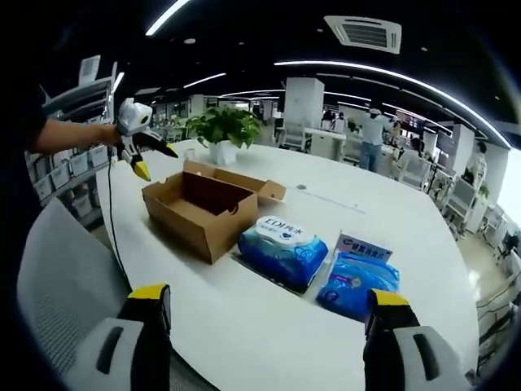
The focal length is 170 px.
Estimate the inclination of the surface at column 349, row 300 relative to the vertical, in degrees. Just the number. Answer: 25
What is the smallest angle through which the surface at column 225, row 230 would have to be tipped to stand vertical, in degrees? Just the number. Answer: 1
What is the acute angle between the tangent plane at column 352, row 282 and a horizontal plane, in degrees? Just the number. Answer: 40
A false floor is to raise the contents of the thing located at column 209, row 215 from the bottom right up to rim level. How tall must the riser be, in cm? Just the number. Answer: 9
